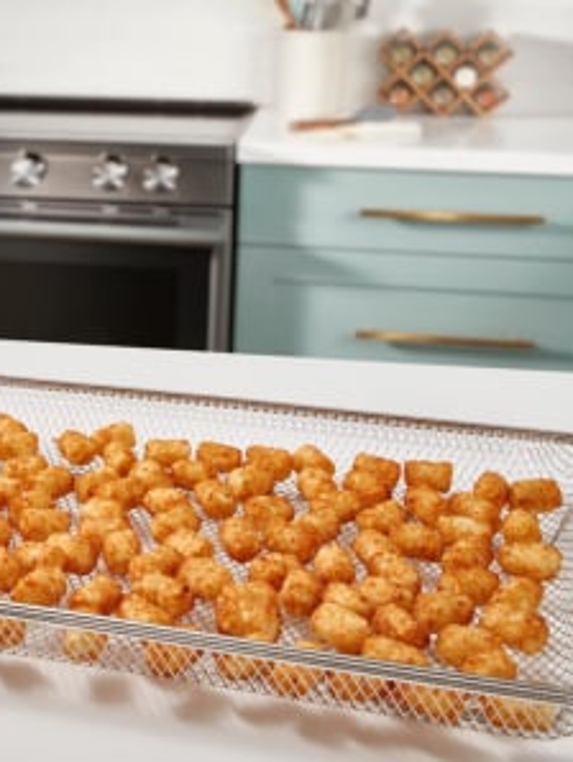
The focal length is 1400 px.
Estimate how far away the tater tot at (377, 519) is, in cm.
92.1
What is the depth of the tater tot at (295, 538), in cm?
88.1
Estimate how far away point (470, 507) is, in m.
0.939
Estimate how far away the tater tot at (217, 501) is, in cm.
94.7
